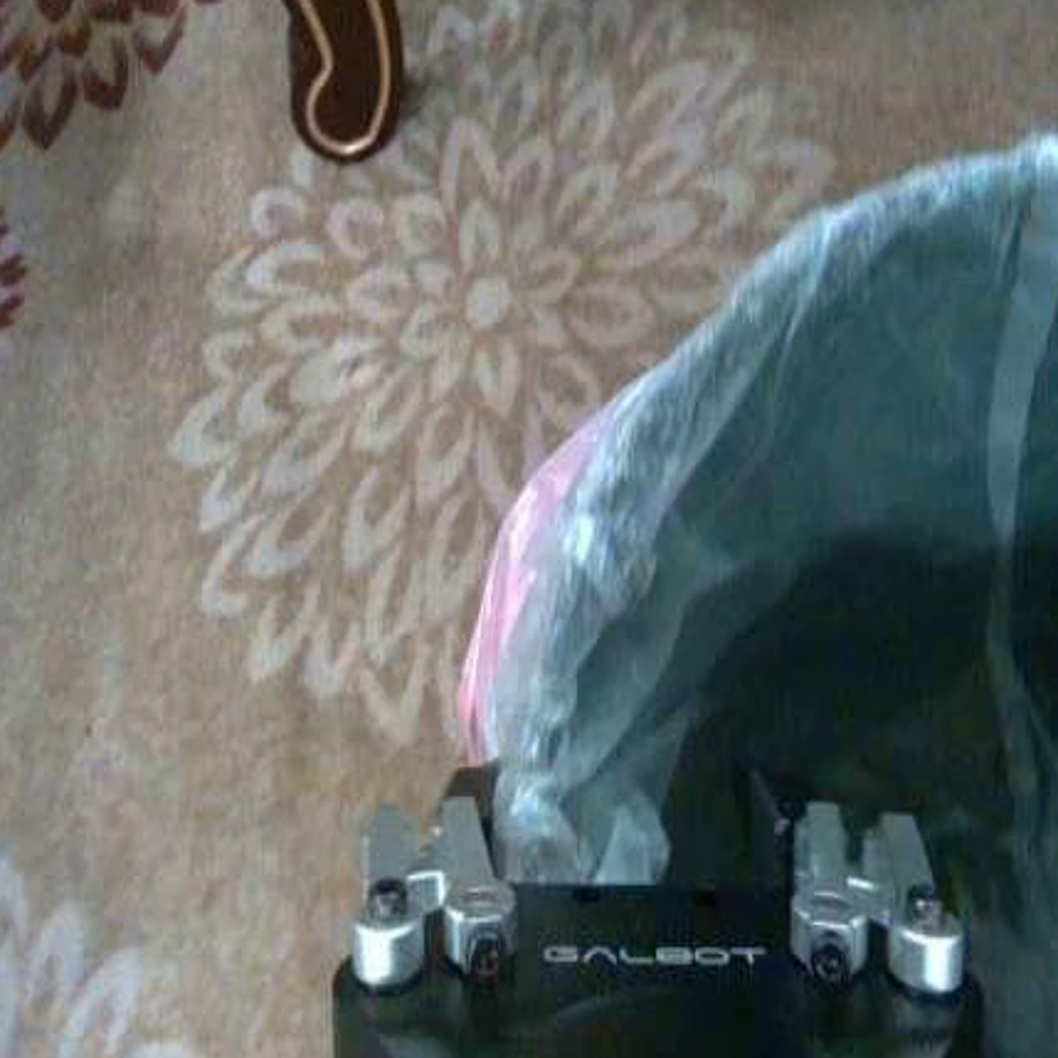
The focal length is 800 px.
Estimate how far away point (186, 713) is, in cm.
46.3
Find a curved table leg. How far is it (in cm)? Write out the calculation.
Location: (334, 107)
Edges: (289, 48), (397, 22)
Apparent size = √((397 − 289)² + (48 − 22)²) = 111 px
True size ≈ 7.1 cm
Depth = focal length × true size ÷ apparent size = 800 × 7.1 ÷ 111 = 51.2 cm
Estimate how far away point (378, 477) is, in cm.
48.9
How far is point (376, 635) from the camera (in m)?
0.454
